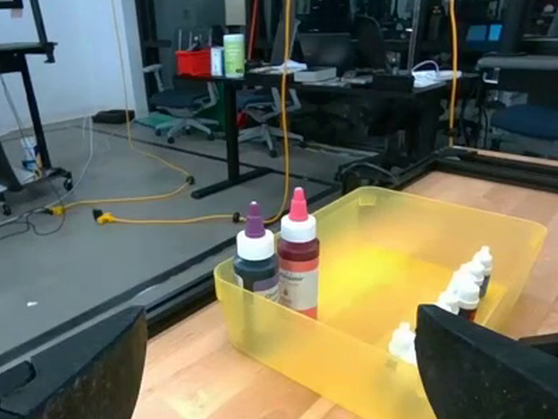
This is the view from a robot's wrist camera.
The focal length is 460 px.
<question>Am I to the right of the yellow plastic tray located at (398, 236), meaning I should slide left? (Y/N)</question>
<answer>N</answer>
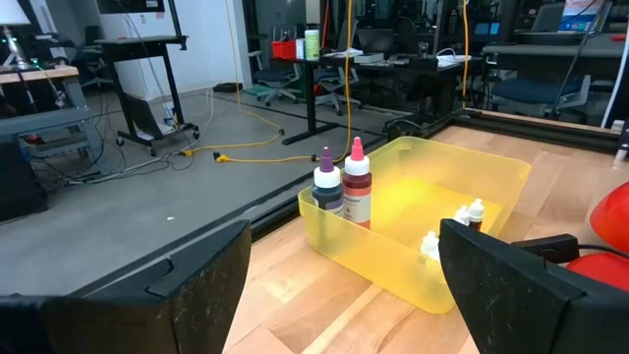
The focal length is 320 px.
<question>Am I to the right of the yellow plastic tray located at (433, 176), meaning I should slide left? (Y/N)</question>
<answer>N</answer>
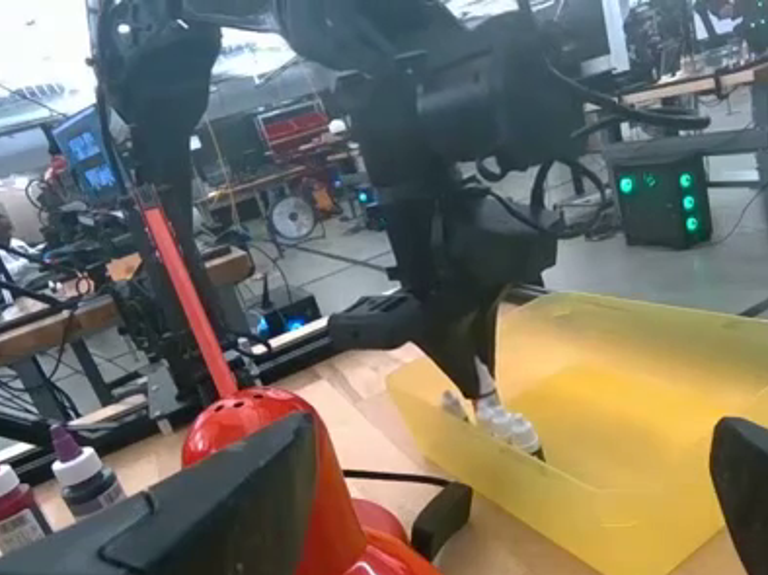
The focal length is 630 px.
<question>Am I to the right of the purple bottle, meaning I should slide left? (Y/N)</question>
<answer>Y</answer>
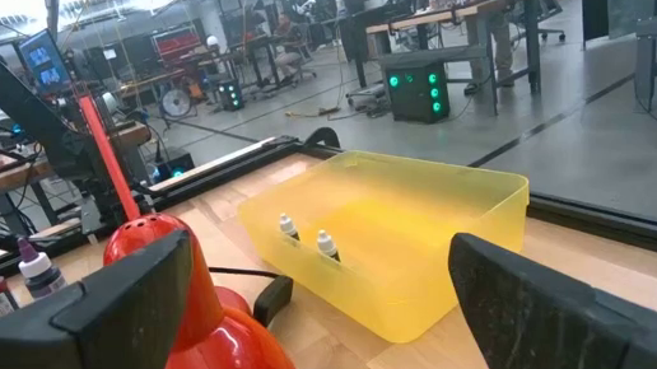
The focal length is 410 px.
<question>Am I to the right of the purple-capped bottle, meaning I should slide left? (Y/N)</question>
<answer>Y</answer>
